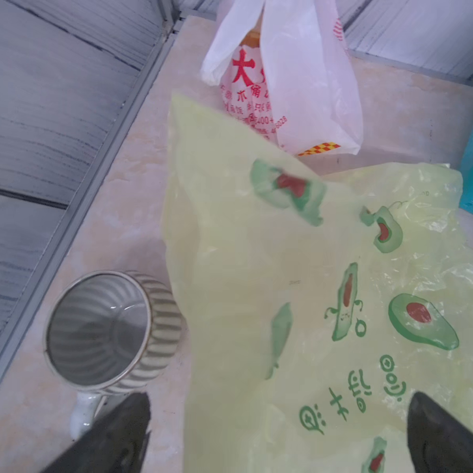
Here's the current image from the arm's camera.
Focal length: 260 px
lateral correction for the ribbed cup seen at (110, 328)	Left.
forward distance from the gripper tips along the approach axis to the ribbed cup seen at (110, 328)	13.6 cm.
